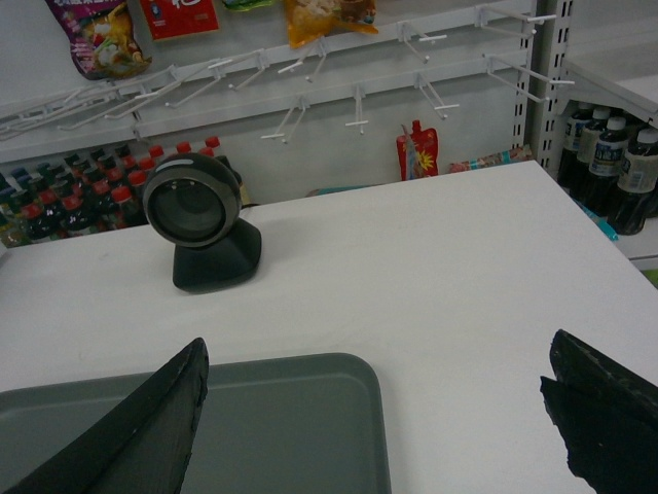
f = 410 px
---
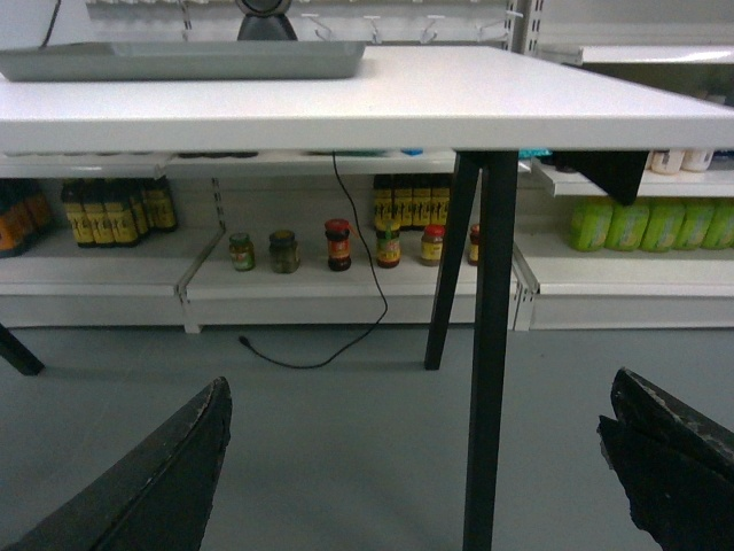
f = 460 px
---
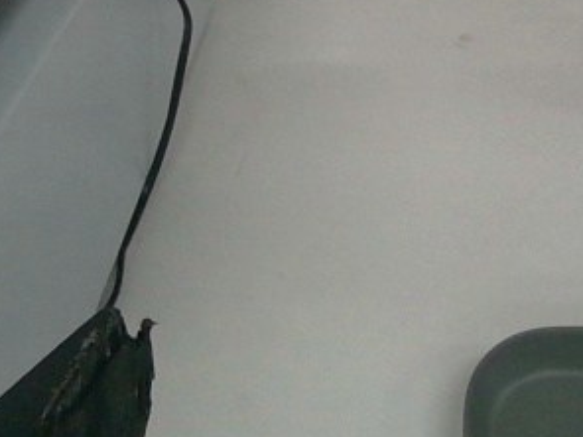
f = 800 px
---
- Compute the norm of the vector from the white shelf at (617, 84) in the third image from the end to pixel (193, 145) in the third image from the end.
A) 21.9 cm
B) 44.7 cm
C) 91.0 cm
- C
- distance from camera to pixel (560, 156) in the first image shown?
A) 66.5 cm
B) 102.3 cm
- B
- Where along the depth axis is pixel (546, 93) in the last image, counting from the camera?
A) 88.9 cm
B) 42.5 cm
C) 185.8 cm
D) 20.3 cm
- B
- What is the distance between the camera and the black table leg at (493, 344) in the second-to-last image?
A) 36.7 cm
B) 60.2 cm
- B
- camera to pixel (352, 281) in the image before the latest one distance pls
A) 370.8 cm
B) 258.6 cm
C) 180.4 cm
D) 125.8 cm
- D
